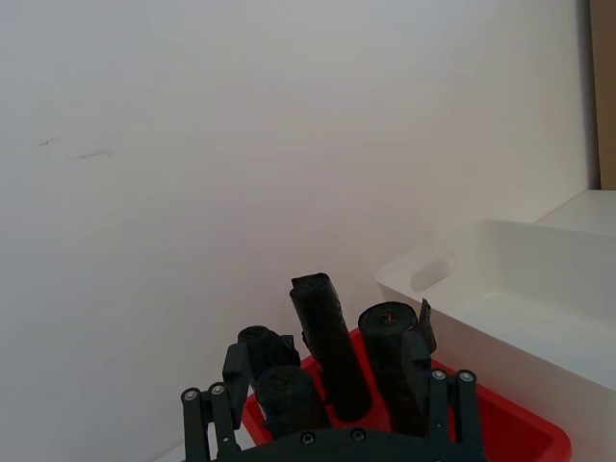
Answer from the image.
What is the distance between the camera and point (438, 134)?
In camera coordinates, point (438, 134) has a depth of 22.9 in.
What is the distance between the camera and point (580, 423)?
In camera coordinates, point (580, 423) has a depth of 10.7 in.
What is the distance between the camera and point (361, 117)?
In camera coordinates, point (361, 117) has a depth of 20.4 in.
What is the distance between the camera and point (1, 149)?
In camera coordinates, point (1, 149) has a depth of 13.8 in.
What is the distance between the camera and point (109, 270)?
In camera coordinates, point (109, 270) has a depth of 15.8 in.
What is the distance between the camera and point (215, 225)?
In camera coordinates, point (215, 225) has a depth of 17.6 in.
